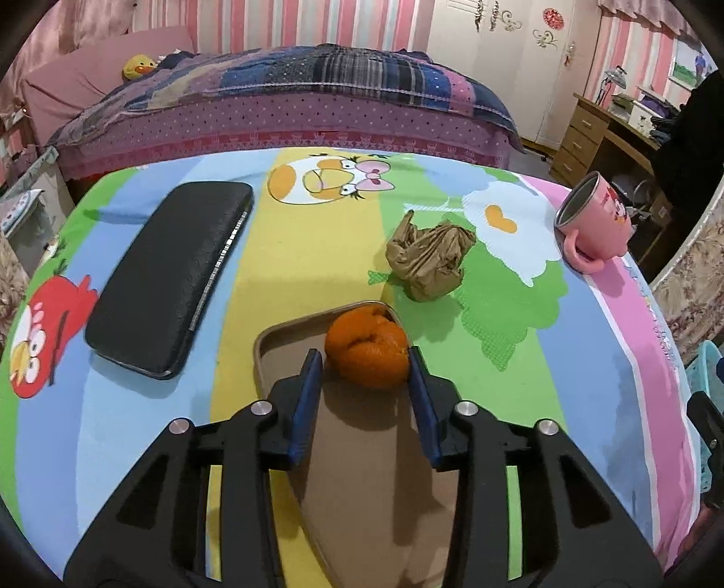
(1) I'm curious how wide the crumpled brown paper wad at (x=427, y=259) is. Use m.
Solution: 0.044 meters.
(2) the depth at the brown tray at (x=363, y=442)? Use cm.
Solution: 10.9 centimeters.
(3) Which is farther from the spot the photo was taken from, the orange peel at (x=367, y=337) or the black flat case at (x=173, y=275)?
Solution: The black flat case.
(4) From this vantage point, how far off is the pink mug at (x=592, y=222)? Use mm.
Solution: 185 millimeters.
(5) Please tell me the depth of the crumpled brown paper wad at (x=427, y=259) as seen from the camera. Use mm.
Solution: 142 millimeters.
